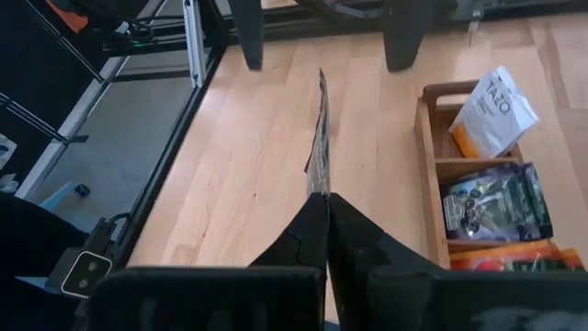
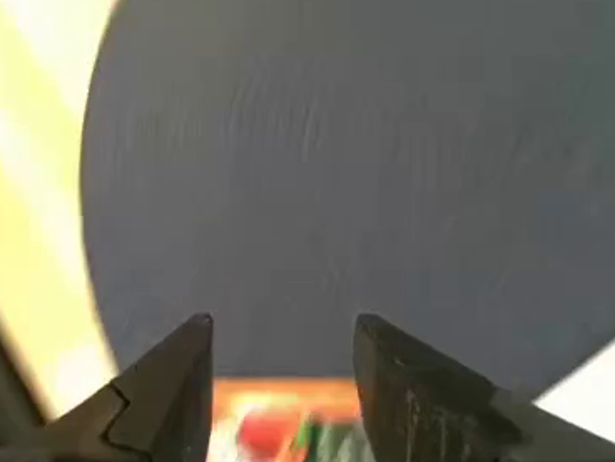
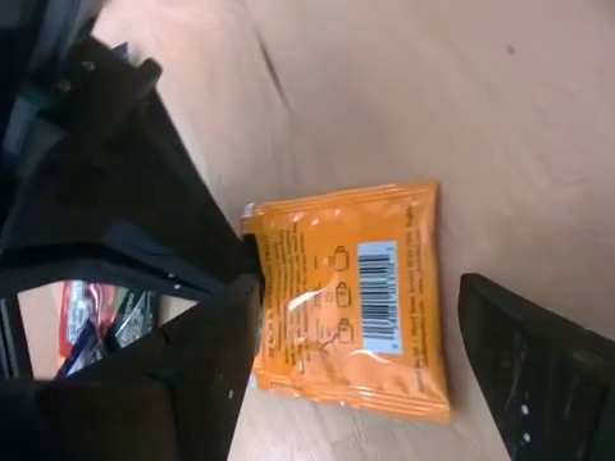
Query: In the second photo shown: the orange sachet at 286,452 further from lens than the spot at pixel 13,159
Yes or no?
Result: No
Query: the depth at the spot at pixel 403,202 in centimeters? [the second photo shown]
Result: Roughly 21 cm
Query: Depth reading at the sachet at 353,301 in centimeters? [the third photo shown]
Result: Roughly 12 cm
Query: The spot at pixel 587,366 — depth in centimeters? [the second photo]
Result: Roughly 19 cm
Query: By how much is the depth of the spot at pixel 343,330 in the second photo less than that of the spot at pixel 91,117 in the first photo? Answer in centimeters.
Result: 181 cm
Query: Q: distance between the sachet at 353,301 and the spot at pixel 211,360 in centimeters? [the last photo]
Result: Roughly 6 cm
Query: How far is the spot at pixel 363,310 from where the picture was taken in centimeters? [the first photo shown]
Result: Roughly 6 cm
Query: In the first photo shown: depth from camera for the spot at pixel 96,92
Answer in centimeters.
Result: Roughly 217 cm
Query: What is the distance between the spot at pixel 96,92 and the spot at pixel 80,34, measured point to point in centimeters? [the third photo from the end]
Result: Roughly 44 cm
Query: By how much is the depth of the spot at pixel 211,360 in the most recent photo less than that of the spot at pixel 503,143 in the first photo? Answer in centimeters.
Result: 19 cm
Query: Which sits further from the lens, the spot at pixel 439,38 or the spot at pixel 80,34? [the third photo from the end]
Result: The spot at pixel 80,34
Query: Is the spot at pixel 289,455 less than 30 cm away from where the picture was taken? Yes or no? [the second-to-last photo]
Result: Yes
